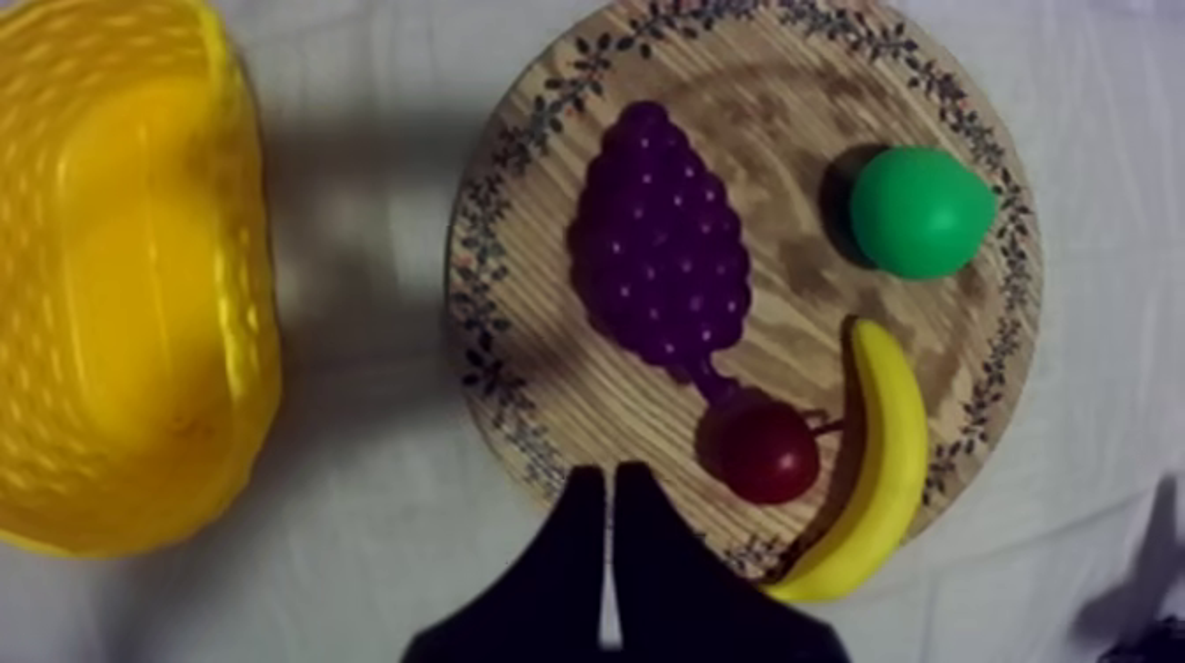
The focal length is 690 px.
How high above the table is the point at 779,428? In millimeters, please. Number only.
41
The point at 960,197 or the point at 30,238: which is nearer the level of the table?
point at 30,238
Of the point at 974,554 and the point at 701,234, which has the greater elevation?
point at 701,234
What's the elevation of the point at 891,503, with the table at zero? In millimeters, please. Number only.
42
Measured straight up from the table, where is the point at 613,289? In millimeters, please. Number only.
44
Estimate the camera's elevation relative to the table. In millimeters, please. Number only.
327
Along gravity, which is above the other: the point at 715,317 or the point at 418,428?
point at 715,317
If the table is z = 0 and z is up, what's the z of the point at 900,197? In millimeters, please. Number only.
53
